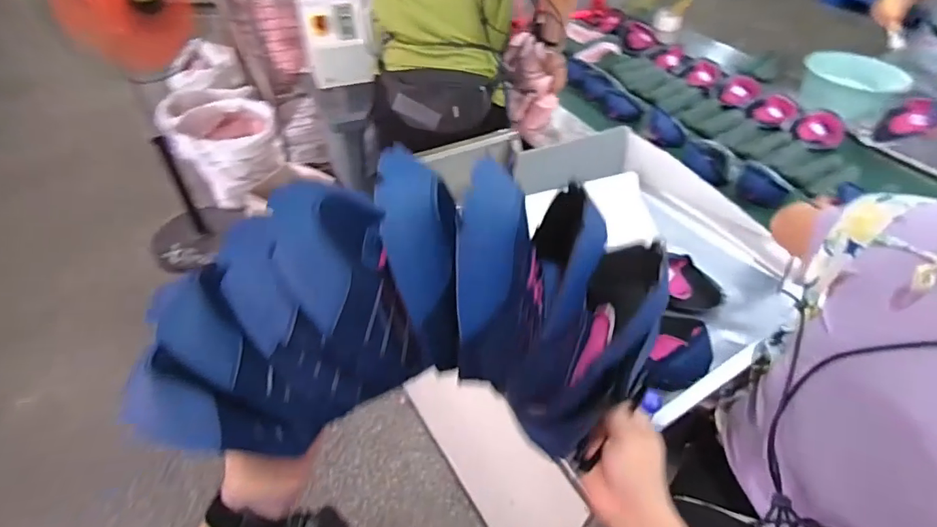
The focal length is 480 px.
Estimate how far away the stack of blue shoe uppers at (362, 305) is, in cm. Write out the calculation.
Edges: (153, 301), (665, 308)
True span ≈ 35.9 cm
Apparent span = √((665 − 153)² + (308 − 301)²) = 512 px
Distance from the camera = focal length × true span / apparent span = 480 × 35.9 / 512 = 33.7 cm
